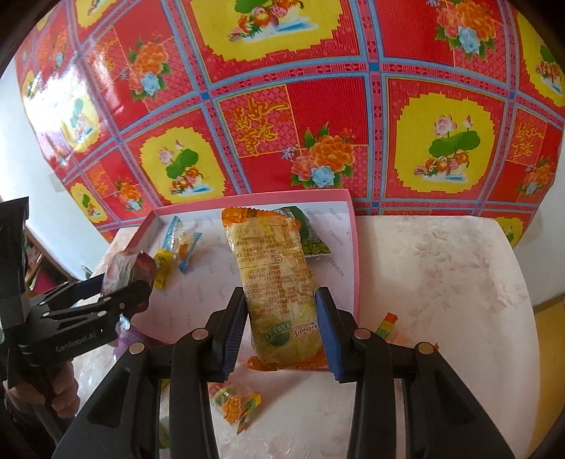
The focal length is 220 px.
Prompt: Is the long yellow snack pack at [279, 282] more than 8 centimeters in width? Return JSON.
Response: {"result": false}

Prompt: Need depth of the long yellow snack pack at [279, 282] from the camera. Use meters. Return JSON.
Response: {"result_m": 0.115}

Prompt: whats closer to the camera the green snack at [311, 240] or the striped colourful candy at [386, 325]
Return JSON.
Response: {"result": "striped colourful candy"}

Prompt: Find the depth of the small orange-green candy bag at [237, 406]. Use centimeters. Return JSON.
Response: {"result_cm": 10.2}

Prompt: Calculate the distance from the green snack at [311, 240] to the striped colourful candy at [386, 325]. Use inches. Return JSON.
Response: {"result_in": 3.8}

